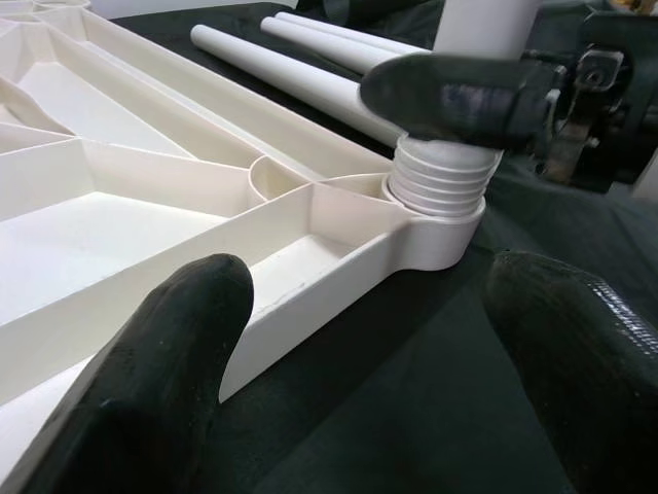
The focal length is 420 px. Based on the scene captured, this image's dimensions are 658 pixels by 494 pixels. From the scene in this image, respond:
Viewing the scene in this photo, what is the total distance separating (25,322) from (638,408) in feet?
0.503

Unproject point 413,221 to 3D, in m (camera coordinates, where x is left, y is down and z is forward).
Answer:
(-0.037, -0.011, 0.192)

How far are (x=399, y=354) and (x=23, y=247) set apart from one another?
0.570 feet

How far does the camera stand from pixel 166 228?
0.207 meters

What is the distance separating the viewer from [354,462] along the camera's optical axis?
141mm

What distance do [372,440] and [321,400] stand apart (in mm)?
23

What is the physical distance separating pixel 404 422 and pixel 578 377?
0.096 metres

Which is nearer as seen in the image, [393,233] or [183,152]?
[393,233]

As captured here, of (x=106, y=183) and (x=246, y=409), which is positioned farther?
(x=106, y=183)

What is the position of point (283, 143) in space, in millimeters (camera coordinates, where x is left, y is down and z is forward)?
(31, -65, 264)

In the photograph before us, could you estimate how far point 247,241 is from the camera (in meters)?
0.188

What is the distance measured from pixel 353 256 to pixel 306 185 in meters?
0.052

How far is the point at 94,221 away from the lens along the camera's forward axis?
205mm

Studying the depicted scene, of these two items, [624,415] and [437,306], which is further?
[437,306]

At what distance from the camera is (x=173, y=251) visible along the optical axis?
15.6 centimetres

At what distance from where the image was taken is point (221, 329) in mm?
79

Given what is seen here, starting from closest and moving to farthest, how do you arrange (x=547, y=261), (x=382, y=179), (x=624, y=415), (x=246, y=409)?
(x=624, y=415)
(x=547, y=261)
(x=246, y=409)
(x=382, y=179)

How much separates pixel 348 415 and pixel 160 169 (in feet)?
0.483

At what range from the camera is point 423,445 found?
0.147 metres

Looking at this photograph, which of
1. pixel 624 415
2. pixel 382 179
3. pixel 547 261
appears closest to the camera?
pixel 624 415

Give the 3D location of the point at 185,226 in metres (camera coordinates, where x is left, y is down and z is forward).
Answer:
(0.074, -0.010, 0.210)

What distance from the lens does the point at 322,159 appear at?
248 mm

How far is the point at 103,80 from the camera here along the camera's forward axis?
1.033 feet
